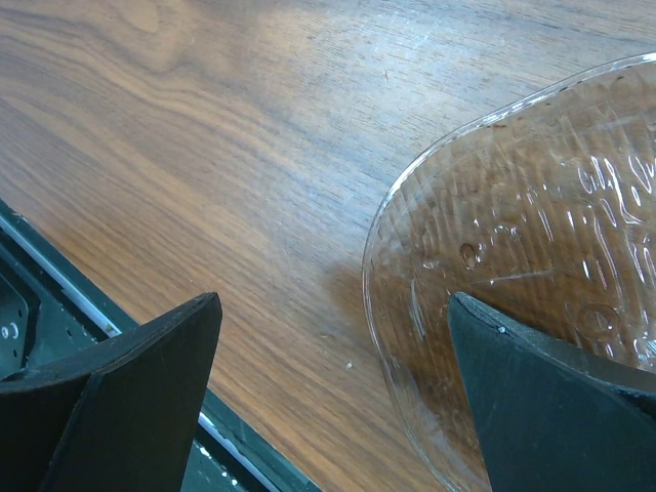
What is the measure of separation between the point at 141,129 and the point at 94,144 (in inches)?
1.90

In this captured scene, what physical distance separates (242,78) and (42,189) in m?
0.204

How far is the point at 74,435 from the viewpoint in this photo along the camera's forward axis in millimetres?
67

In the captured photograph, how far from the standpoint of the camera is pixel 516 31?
13.1 centimetres

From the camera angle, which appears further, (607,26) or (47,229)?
(47,229)

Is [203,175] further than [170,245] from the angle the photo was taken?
No

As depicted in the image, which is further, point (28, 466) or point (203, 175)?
point (203, 175)

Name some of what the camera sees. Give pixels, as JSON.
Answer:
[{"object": "clear glass plate", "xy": [533, 267]}]

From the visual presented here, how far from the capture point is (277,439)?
20.9cm

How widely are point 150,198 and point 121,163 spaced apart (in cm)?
3.3

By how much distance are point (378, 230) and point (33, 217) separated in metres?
0.288

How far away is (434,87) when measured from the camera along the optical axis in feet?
0.479

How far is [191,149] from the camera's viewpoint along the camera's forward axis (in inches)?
8.30

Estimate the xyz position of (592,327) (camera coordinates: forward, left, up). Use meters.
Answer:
(0.127, -0.082, -0.024)

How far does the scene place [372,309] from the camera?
0.547 ft

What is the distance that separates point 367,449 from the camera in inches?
7.16

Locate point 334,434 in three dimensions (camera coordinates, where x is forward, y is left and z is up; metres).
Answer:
(0.190, 0.001, -0.086)

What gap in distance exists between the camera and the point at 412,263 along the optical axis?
0.154 metres
